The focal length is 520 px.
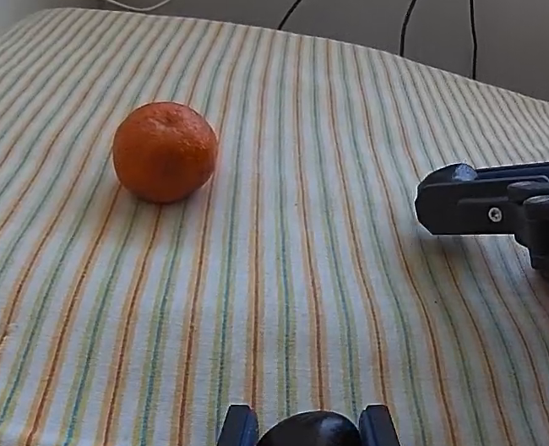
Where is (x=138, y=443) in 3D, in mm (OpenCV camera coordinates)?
(-34, 53, 116)

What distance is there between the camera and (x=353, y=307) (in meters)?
0.163

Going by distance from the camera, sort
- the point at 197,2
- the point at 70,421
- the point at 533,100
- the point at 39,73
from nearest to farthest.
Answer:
the point at 70,421 → the point at 39,73 → the point at 533,100 → the point at 197,2

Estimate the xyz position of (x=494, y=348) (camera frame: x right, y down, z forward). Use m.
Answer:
(0.073, 0.041, 0.158)

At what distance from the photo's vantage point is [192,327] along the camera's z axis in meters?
0.147

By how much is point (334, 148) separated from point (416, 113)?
2.92 inches

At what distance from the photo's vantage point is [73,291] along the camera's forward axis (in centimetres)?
15.1

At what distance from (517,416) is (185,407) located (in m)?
0.099

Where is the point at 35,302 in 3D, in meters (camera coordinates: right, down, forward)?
(-0.073, 0.022, 0.145)

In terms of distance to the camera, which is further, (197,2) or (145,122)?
(197,2)

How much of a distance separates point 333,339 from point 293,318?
0.54 inches

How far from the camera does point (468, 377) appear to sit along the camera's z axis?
0.147 m

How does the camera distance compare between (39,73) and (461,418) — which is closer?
(461,418)

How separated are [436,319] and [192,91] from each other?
17.3cm

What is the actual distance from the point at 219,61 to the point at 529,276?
0.211 meters

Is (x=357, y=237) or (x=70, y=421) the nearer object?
(x=70, y=421)

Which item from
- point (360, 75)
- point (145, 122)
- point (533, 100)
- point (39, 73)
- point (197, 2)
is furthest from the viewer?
point (197, 2)

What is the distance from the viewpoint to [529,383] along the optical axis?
14.8 cm

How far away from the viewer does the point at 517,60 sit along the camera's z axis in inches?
20.22

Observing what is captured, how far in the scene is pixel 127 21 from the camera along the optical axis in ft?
1.108

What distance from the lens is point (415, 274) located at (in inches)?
7.30

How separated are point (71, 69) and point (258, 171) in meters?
0.139

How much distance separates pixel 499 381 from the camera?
147 mm
